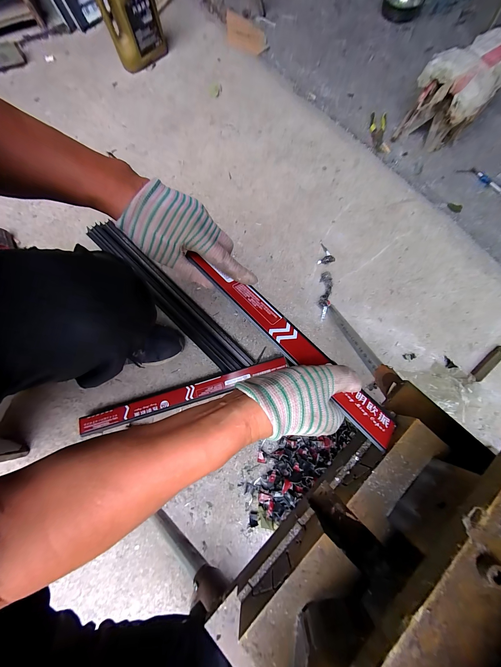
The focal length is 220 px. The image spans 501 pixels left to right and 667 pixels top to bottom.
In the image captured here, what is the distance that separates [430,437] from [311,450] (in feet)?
1.261

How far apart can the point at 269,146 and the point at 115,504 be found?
44.93 inches

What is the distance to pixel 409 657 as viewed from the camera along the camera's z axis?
130 mm

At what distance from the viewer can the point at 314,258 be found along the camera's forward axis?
2.284 feet

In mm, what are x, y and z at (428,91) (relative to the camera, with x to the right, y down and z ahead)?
(605, -821, 760)

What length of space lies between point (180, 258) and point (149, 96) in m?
1.141

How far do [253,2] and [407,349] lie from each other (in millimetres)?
1800

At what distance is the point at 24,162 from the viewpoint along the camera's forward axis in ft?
0.735

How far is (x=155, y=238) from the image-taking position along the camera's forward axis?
24.5 cm

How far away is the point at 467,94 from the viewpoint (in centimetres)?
69.5

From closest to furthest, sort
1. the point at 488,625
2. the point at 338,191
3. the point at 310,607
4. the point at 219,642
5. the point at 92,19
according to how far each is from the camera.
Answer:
1. the point at 488,625
2. the point at 310,607
3. the point at 219,642
4. the point at 338,191
5. the point at 92,19

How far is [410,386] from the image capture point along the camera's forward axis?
290 mm

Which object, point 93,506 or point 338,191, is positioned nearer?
point 93,506

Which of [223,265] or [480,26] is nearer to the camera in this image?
[223,265]

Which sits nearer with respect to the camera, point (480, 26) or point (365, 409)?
point (365, 409)

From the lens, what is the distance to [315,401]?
208mm

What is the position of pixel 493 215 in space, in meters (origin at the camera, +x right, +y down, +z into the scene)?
(0.867, -0.421, 0.799)

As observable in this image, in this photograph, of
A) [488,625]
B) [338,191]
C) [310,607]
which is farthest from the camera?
[338,191]

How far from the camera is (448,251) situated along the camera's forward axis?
0.687 meters

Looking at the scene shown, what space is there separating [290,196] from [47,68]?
1.291 metres

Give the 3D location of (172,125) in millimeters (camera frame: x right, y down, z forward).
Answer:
(-302, -810, 871)

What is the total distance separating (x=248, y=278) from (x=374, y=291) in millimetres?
540

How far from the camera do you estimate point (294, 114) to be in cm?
87.2
